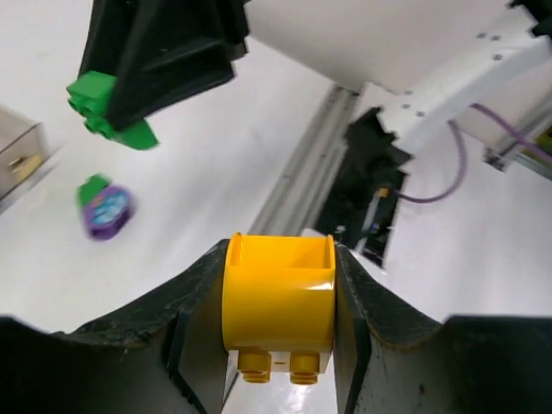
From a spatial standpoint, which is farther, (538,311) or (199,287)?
(538,311)

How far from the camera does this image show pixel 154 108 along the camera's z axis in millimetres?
252

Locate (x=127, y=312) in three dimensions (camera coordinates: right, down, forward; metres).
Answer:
(-0.030, 0.021, 0.085)

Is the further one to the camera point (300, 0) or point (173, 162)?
point (300, 0)

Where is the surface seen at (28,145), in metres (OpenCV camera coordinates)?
(-0.283, -0.070, 0.488)

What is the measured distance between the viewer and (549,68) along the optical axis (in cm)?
65.4

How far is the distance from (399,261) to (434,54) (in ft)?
1.28

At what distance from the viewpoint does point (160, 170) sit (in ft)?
1.90

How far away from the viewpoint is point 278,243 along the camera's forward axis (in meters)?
0.14

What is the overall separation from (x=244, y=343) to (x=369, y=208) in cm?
53.6

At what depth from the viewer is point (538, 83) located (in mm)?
680

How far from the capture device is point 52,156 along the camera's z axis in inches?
21.43

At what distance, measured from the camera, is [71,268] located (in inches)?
18.69

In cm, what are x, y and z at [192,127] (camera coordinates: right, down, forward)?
(-12.5, -11.9, 63.6)

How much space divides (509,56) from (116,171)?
1.591 feet

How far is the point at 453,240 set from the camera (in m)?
0.66

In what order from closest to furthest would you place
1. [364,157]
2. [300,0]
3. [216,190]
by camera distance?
1. [364,157]
2. [216,190]
3. [300,0]

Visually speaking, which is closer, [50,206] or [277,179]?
[50,206]

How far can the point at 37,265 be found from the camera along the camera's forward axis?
466 millimetres

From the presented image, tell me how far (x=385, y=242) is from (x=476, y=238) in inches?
7.04

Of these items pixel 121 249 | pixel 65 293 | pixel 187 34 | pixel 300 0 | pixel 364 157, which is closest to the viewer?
pixel 187 34

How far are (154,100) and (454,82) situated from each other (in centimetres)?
34.6
